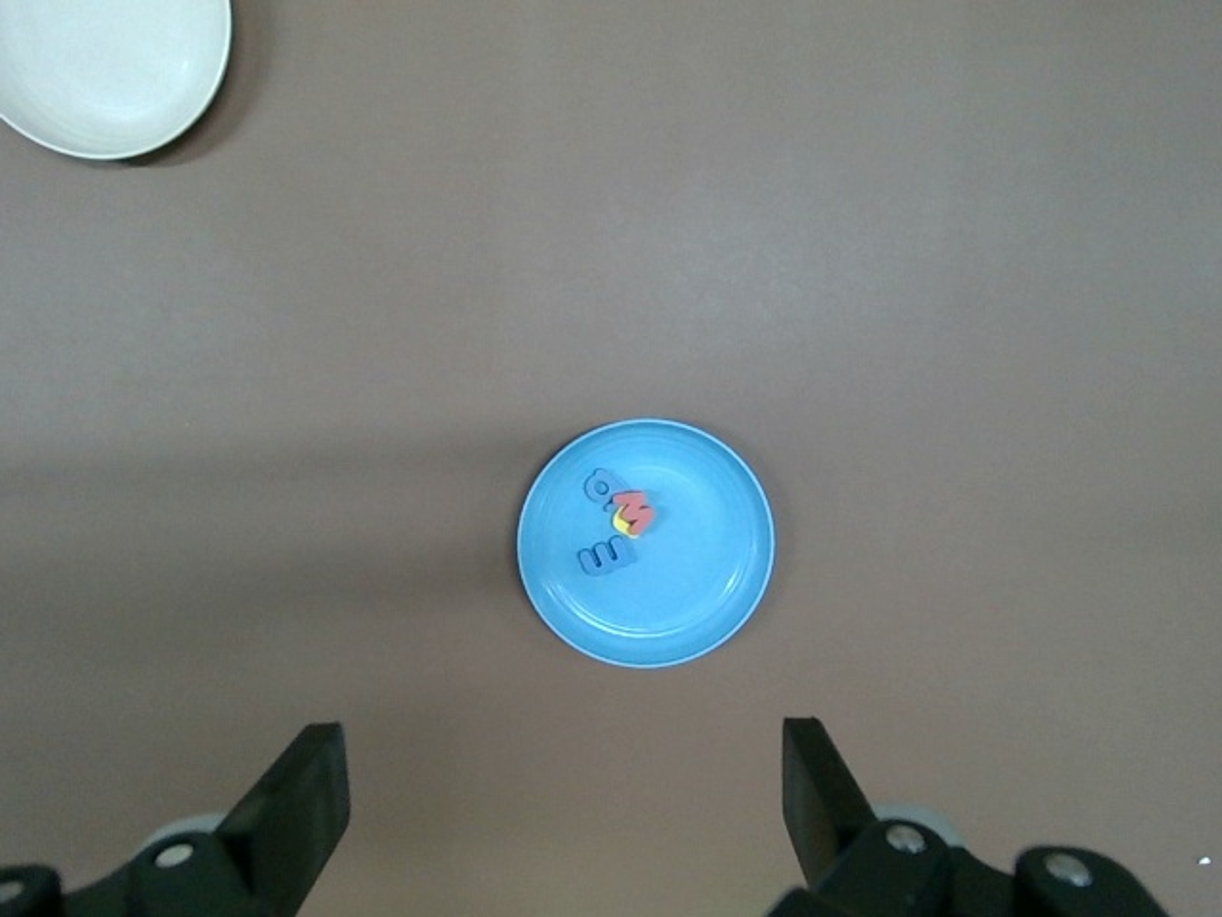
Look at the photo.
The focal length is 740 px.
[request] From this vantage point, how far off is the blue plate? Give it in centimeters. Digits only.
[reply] 58.9
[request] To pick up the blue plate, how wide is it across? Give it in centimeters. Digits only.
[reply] 19.7
